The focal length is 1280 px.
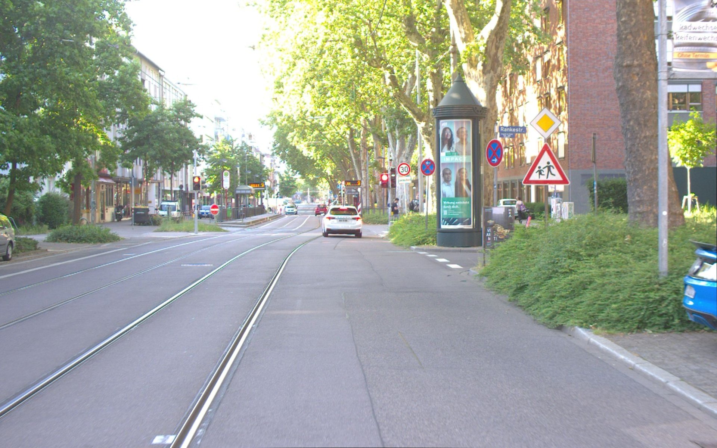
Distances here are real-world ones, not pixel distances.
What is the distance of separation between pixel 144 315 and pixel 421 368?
625 centimetres

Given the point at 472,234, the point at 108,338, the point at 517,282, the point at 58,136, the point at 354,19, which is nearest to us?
the point at 108,338

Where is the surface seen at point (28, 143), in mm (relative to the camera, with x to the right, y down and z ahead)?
(-10829, -2490, 42281)

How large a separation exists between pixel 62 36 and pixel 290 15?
13.0 meters

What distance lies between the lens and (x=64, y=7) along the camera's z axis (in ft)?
143

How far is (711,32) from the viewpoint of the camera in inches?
585

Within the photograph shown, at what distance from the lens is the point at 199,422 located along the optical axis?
29.3 ft

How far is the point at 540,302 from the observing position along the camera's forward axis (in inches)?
694

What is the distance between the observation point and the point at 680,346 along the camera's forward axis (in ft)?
44.1

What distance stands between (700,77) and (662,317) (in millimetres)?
2797

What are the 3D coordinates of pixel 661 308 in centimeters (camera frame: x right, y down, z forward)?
(347, 101, 1454)

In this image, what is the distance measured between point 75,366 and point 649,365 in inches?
215

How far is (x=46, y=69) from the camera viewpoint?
44.0 metres

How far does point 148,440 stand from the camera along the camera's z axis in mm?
8174

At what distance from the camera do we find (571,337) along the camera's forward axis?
15214 mm

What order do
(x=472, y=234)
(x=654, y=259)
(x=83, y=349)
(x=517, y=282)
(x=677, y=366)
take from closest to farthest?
(x=677, y=366) → (x=83, y=349) → (x=654, y=259) → (x=517, y=282) → (x=472, y=234)

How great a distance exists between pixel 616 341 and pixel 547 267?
3.31 meters

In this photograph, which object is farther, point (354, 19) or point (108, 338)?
point (354, 19)

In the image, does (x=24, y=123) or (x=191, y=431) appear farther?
(x=24, y=123)

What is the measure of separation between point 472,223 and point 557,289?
23134mm

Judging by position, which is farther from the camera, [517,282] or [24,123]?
[24,123]

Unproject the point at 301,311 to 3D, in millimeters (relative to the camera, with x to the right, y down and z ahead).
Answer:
(-751, 1262, 17582)

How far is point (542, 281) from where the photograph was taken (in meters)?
17.8
